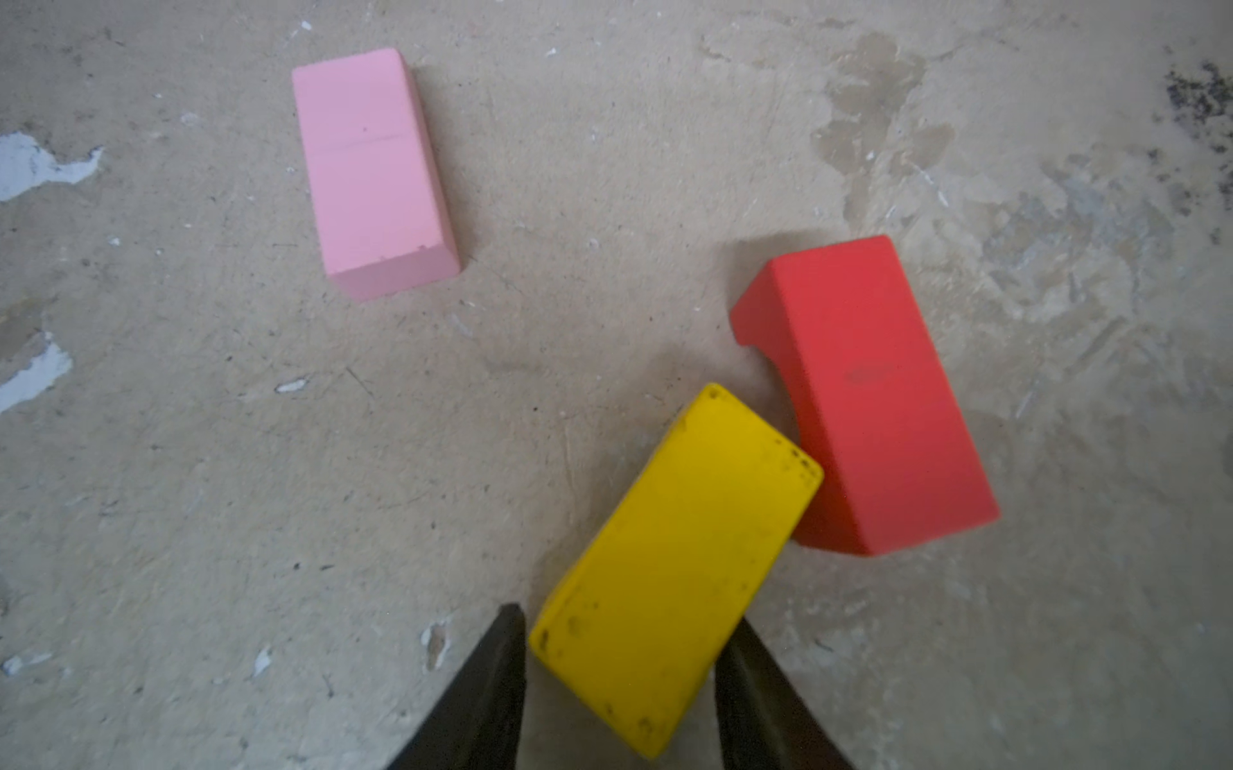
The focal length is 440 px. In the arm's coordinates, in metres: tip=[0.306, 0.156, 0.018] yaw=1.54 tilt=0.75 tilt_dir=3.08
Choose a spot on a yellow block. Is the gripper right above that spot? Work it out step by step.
Yellow block: at (639, 616)
Where the gripper would land: (610, 631)
Gap right in the picture ≈ 0.005 m
Gap up in the picture ≈ 0.006 m
Picture right, in the arm's axes = (cos(yaw), sin(yaw)) = (cos(1.54), sin(1.54)) = (0.031, 1.000)
Picture up, in the arm's axes = (-sin(yaw), cos(yaw)) = (-1.000, 0.031)
Move = gap right · picture right + gap up · picture up = 0.005 · (0.031, 1.000) + 0.006 · (-1.000, 0.031) = (-0.006, 0.005) m
Goal = tip + move = (0.306, 0.156) + (-0.006, 0.005) = (0.300, 0.161) m
Length of the move = √((-0.006)² + 0.005²) = 0.008 m
Lined up (within 0.02 m)? 0.008 < 0.02, so yes
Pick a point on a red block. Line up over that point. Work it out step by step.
Red block: at (828, 311)
Where the gripper would land: (610, 631)
Gap right in the picture ≈ 0.046 m
Gap up in the picture ≈ 0.061 m
Picture right, in the arm's axes = (cos(yaw), sin(yaw)) = (cos(1.54), sin(1.54)) = (0.031, 1.000)
Picture up, in the arm's axes = (-sin(yaw), cos(yaw)) = (-1.000, 0.031)
Move = gap right · picture right + gap up · picture up = 0.046 · (0.031, 1.000) + 0.061 · (-1.000, 0.031) = (-0.060, 0.048) m
Goal = tip + move = (0.306, 0.156) + (-0.060, 0.048) = (0.246, 0.204) m
Length of the move = √((-0.060)² + 0.048²) = 0.077 m
Lined up before moving (within 0.02 m)? 0.077 ≥ 0.02, so no
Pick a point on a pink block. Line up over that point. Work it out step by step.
Pink block: at (379, 204)
Where the gripper would land: (610, 631)
Gap right in the picture ≈ -0.058 m
Gap up in the picture ≈ 0.093 m
Picture right, in the arm's axes = (cos(yaw), sin(yaw)) = (cos(1.54), sin(1.54)) = (0.031, 1.000)
Picture up, in the arm's axes = (-sin(yaw), cos(yaw)) = (-1.000, 0.031)
Move = gap right · picture right + gap up · picture up = -0.058 · (0.031, 1.000) + 0.093 · (-1.000, 0.031) = (-0.095, -0.055) m
Goal = tip + move = (0.306, 0.156) + (-0.095, -0.055) = (0.211, 0.101) m
Length of the move = √((-0.095)² + (-0.055)²) = 0.110 m
Lined up before moving (within 0.02 m)? 0.110 ≥ 0.02, so no
